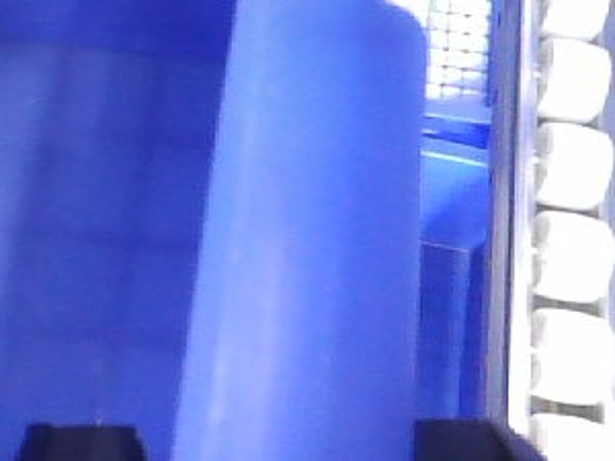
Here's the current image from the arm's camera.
Which object lies further away from the lens, the white roller track at [572, 187] or point [74, 91]?
Answer: the white roller track at [572, 187]
how far away is point [382, 332] from the camera in this shot
(in meters)
Answer: approximately 0.102 m
Work out how far point [558, 246] is from the camera's viewpoint. (in meters)
Answer: approximately 0.356 m
Please report the distance between the lens and point [105, 189]. (in meters)
Answer: approximately 0.290 m
What's the camera's distance to point [490, 218], in meters?
Answer: approximately 0.404 m
What's the length of the vector from point [74, 91] to the white roller track at [572, 187], in meters?
Answer: approximately 0.180 m
Calculate the distance from point [382, 332] to point [558, 246]. (in meters)
Answer: approximately 0.267 m
